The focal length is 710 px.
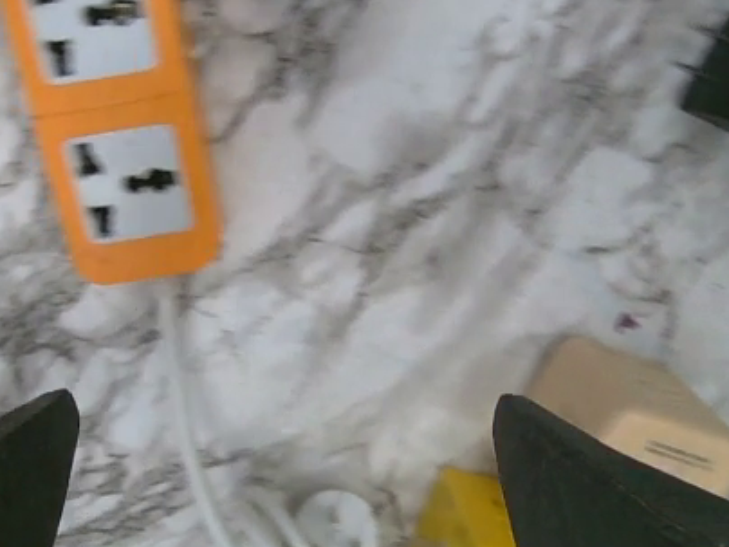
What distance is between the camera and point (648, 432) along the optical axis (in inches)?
9.34

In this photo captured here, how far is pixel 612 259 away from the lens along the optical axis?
0.284 metres

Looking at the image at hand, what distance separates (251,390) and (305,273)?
0.175 feet

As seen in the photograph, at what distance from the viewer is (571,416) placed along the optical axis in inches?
10.03

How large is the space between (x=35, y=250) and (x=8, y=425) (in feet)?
0.496

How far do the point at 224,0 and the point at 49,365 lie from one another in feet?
0.489

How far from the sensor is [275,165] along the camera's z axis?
0.254 meters

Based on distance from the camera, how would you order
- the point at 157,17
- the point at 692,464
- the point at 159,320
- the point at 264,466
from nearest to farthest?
the point at 157,17
the point at 692,464
the point at 159,320
the point at 264,466

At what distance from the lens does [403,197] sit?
0.867 feet

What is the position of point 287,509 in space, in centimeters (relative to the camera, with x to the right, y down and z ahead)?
(-3.3, 10.2, 29.8)

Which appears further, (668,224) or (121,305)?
(668,224)

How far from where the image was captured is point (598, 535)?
95mm

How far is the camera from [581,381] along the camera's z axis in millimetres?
261

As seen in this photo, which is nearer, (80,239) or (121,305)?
(80,239)

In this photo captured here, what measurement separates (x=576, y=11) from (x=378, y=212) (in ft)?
0.316

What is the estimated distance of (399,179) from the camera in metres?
0.262

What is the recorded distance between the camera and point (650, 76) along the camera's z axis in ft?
0.866

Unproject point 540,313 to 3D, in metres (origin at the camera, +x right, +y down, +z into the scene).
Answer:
(0.070, 0.016, 0.286)

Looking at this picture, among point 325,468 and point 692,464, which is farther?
point 325,468

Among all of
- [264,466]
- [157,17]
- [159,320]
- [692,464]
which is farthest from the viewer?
[264,466]

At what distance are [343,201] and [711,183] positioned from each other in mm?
141

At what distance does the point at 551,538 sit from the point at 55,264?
20.5 centimetres

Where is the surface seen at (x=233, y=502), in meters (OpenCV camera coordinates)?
(-0.056, 0.098, 0.294)
